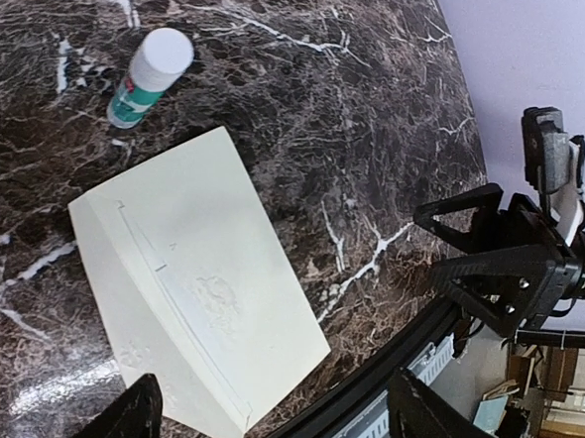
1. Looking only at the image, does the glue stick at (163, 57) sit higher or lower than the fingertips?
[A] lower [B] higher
[B] higher
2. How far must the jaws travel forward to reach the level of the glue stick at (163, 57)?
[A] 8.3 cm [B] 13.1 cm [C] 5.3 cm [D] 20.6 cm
[A] 8.3 cm
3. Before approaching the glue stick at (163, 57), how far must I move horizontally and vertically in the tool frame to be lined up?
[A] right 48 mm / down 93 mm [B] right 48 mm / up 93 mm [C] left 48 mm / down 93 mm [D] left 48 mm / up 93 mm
[D] left 48 mm / up 93 mm
